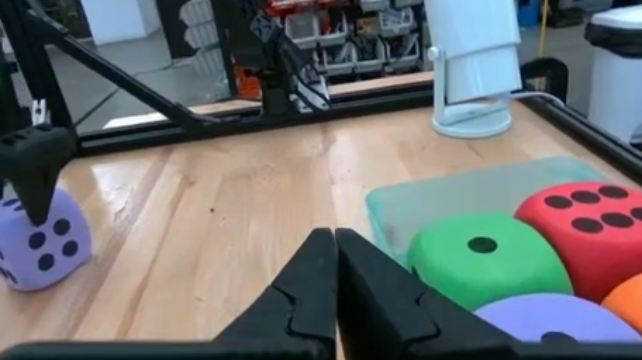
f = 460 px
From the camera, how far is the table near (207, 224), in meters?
~0.509 m
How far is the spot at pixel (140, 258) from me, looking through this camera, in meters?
~0.464 m
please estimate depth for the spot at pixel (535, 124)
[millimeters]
~624 mm
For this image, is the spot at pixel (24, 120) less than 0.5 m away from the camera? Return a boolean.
True
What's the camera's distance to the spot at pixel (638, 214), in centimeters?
~29.9 cm
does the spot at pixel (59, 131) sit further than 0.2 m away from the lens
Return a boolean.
True
